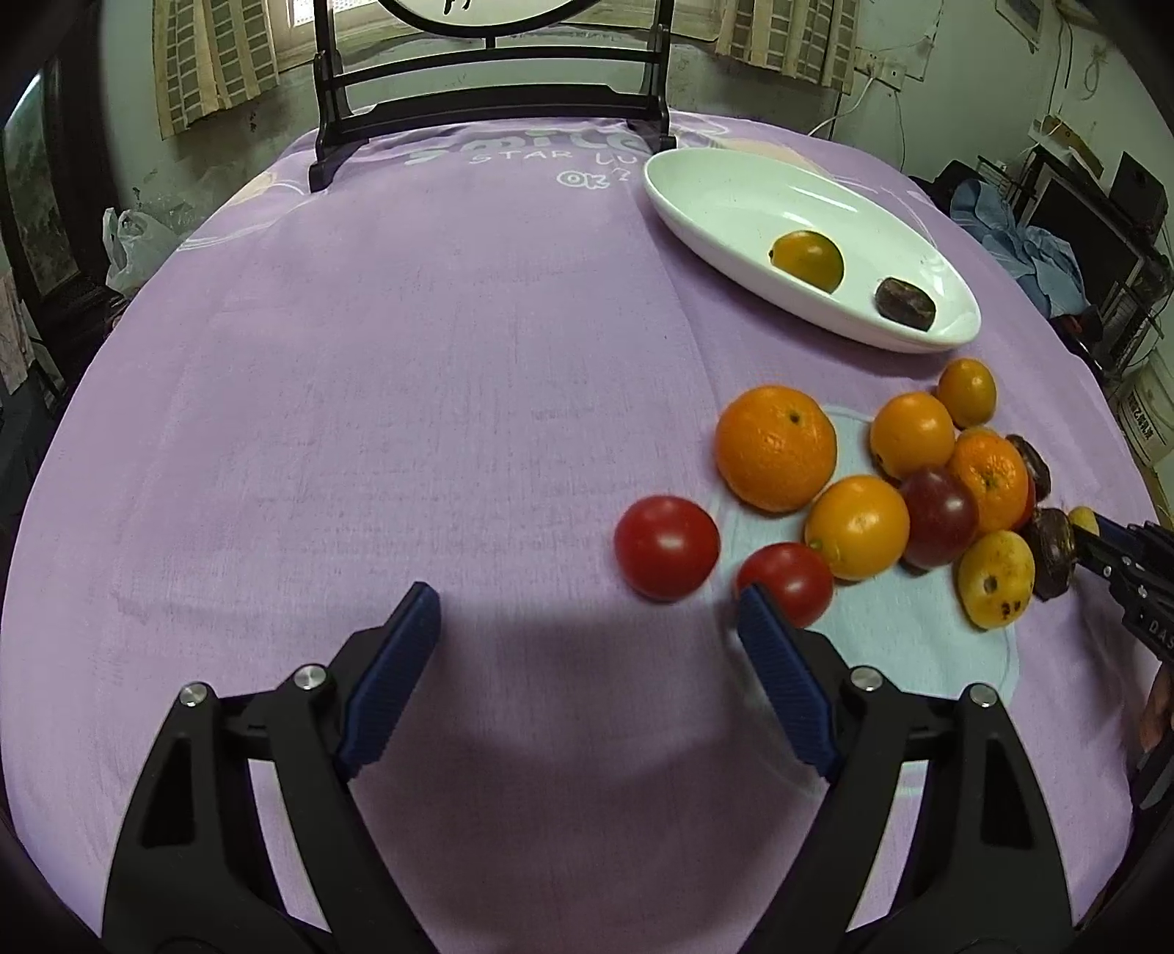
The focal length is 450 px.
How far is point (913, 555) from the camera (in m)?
0.129
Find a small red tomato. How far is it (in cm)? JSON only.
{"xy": [666, 541], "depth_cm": 11.7}
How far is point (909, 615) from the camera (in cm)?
12.9
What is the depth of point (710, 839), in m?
0.089
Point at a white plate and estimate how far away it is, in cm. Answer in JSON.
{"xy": [727, 203], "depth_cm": 29.1}
